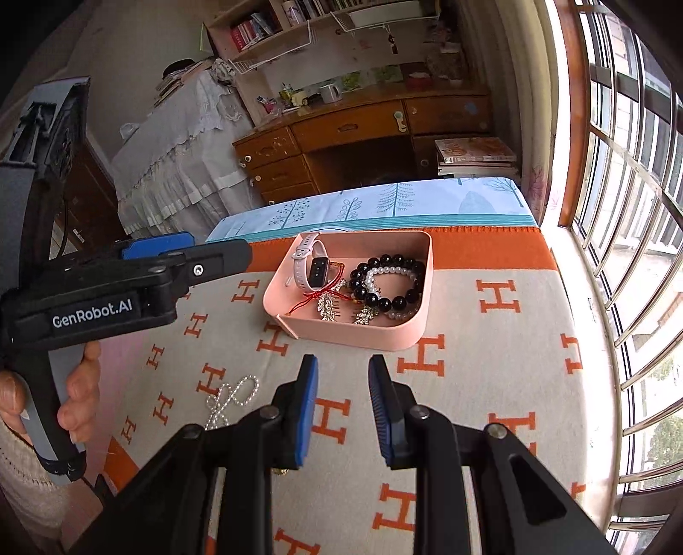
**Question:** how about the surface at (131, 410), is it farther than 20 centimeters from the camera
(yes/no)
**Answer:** Yes.

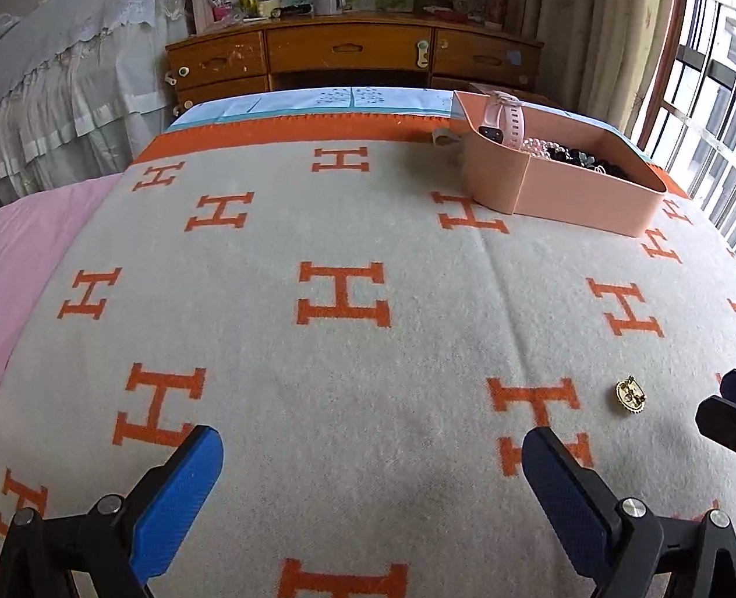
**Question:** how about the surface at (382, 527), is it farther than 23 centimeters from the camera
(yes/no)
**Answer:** No.

